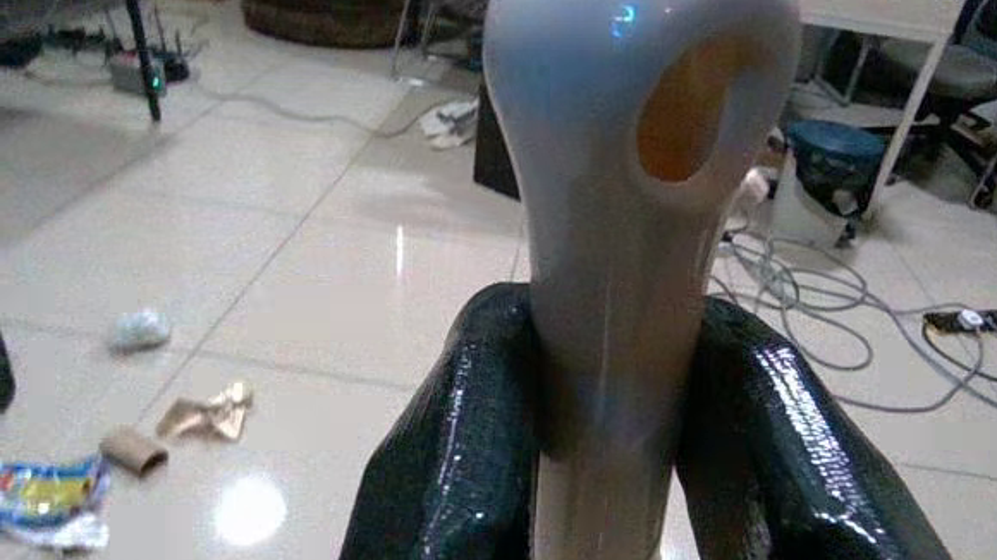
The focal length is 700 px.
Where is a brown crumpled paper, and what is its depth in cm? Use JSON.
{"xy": [207, 409], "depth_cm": 110.4}
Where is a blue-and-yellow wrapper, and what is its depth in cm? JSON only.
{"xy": [48, 497], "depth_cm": 93.5}
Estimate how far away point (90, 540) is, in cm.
90.1
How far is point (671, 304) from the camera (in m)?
0.074
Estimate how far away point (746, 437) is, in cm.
7.0
